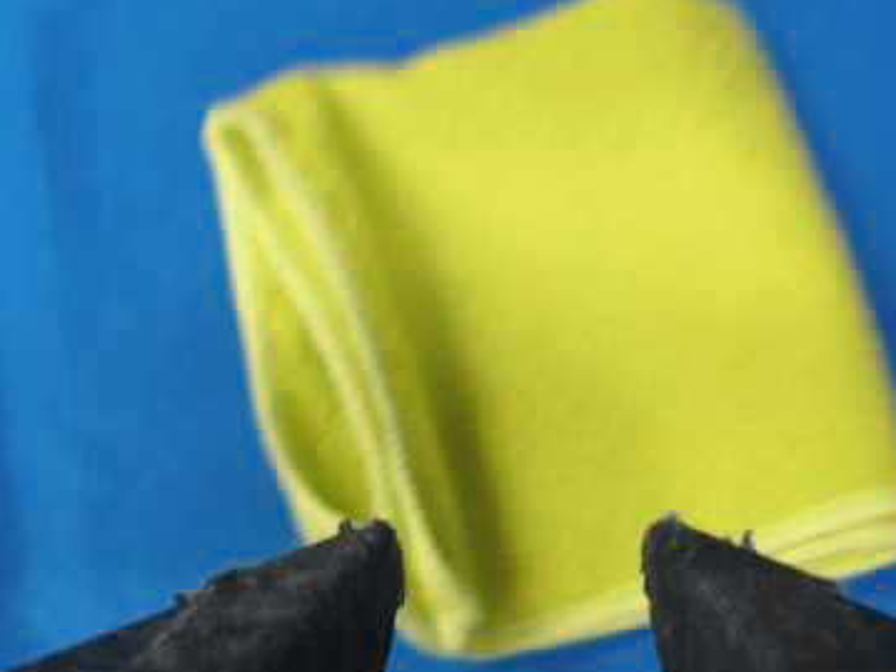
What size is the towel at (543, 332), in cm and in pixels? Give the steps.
Actual span ~ 14.5 cm
Edge pixels: (259, 418), (844, 242)
Apparent span = sqrt((844 - 259)**2 + (418 - 242)**2) = 611 px
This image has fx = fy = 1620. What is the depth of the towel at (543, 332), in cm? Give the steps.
Depth = focal length * actual span / apparent span = 1620 * 14.5 / 611 = 38.4 cm
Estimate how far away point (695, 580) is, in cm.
13.0
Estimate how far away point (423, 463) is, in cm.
35.7
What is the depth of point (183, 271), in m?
0.390
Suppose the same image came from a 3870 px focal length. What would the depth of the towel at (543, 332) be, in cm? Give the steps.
Depth = focal length * actual span / apparent span = 3870 * 14.5 / 611 = 91.8 cm
